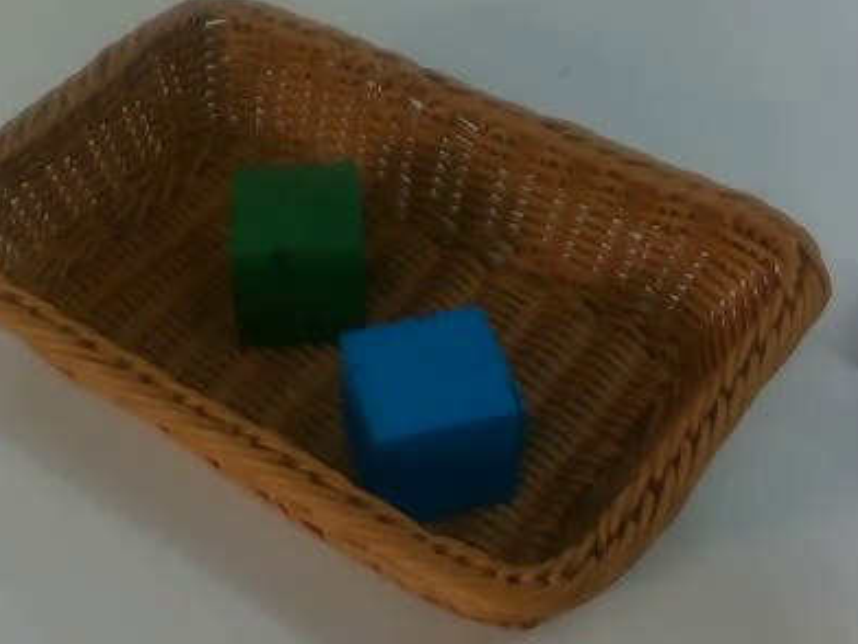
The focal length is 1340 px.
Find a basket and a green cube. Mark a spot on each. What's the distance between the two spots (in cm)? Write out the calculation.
Basket: pixel (66, 349), depth ≈ 45.5 cm
Green cube: pixel (298, 250), depth ≈ 48.1 cm
Gap in the image plane ≈ 8.7 cm
Depth gap = 48.1 - 45.5 = 2.6 cm
Total distance = √(gap in the image plane² + depth gap²) = √(8.7² + 2.6²) = 9.1 cm
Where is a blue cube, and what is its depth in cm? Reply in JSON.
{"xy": [434, 410], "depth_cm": 42.9}
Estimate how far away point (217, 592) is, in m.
0.463
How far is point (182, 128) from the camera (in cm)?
58.9
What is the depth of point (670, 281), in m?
0.500
